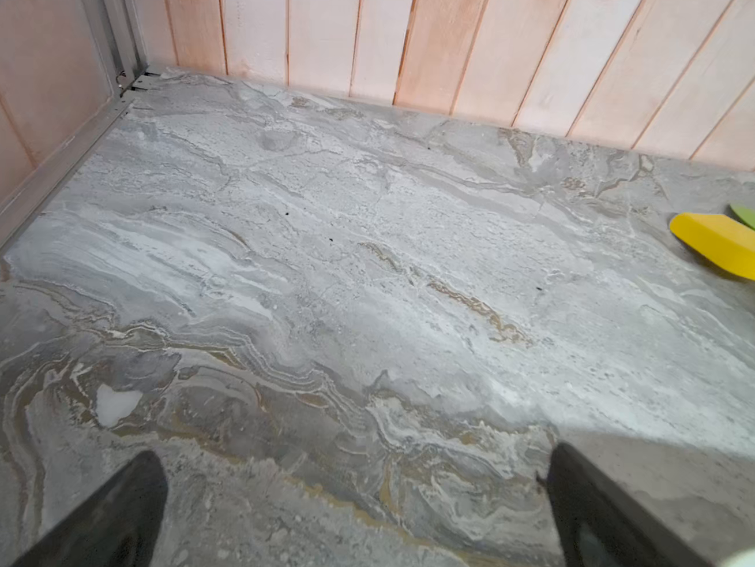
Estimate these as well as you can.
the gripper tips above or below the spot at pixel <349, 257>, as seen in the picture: below
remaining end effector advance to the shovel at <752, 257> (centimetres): 17.6
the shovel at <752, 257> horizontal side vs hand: right
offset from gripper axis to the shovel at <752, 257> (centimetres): 27.8 to the right, 4.2 down
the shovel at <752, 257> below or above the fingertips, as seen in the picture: above
